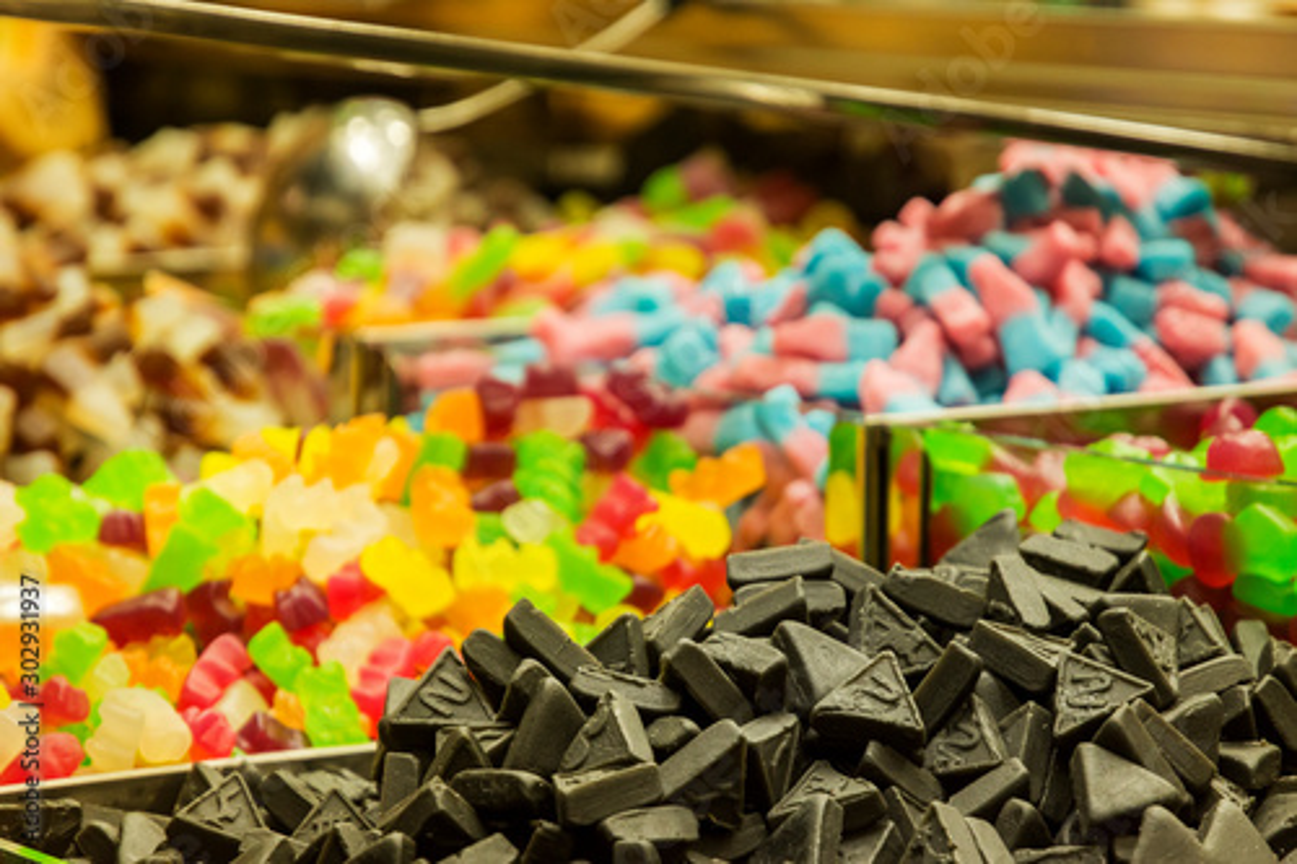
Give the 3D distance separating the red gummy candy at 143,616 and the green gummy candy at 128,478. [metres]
Between the red gummy candy at 143,616 and the green gummy candy at 128,478, the distance is 0.054 m.
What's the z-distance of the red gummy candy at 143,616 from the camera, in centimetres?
The distance from the camera to the red gummy candy at 143,616 is 47.5 cm.
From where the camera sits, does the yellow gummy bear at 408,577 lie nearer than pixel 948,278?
Yes.
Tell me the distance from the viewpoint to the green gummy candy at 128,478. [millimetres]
Measured from the camera, the green gummy candy at 128,478 is 519 mm away.
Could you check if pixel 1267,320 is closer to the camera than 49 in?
Yes.
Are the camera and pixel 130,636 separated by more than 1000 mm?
No.
